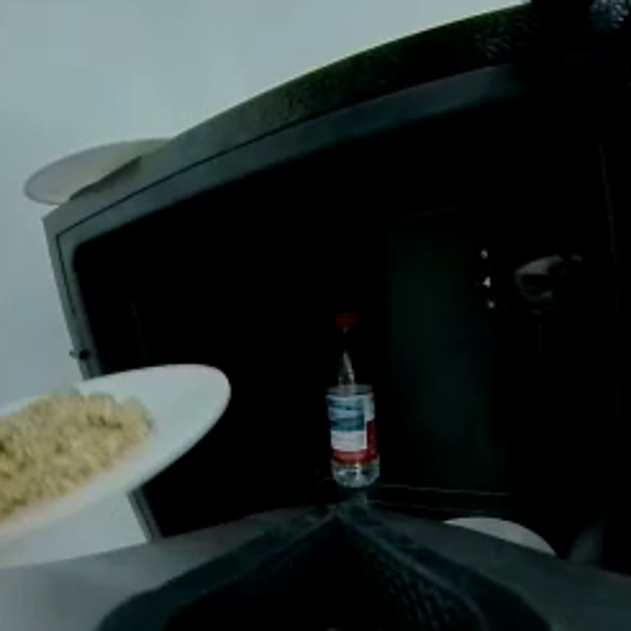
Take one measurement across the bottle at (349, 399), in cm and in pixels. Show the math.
True span: about 22.6 cm
Edge pixels: (343, 313), (356, 487)
Apparent span = sqrt((356 - 343)^2 + (487 - 313)^2) = 174 px
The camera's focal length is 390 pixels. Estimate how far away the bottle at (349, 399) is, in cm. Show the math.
Distance from the camera = focal length * true span / apparent span = 390 * 22.6 / 174 = 50.7 cm
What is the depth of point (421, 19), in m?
0.440
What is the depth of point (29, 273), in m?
0.470
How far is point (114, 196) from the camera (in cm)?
21.0
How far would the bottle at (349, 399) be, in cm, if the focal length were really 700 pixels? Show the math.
Distance from the camera = focal length * true span / apparent span = 700 * 22.6 / 174 = 90.9 cm
